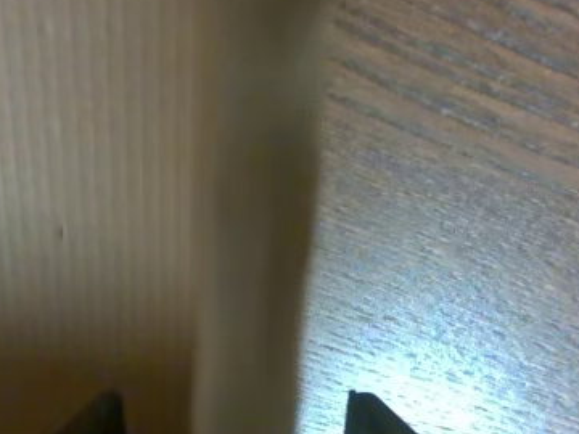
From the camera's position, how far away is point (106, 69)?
111mm

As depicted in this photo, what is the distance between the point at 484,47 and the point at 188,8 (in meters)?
0.064

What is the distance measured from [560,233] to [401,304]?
1.64 inches

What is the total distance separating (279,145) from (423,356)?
0.070m

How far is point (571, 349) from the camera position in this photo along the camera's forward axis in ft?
0.474

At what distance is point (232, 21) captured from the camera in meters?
0.109

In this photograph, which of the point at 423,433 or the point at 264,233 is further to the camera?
the point at 423,433

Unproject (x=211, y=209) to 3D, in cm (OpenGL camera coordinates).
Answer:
(-1.9, 0.2, -12.1)

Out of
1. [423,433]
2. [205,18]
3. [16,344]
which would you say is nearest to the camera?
[205,18]

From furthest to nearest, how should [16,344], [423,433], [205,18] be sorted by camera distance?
1. [423,433]
2. [16,344]
3. [205,18]

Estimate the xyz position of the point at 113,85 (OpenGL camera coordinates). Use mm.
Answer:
(-39, 29, -112)

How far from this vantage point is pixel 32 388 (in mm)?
134

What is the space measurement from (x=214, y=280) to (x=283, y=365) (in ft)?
0.101

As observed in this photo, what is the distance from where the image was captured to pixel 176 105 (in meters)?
0.113

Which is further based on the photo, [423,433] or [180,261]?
[423,433]

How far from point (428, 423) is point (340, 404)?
1.03 inches

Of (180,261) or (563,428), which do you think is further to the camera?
(563,428)

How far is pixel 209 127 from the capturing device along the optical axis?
0.377 feet

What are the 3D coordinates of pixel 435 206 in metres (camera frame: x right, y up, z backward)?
(0.034, 0.002, -0.128)

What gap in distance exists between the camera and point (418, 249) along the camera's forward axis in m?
0.132

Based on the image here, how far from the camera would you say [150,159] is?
0.116 m

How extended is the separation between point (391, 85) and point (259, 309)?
0.062m

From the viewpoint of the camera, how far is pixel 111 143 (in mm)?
115
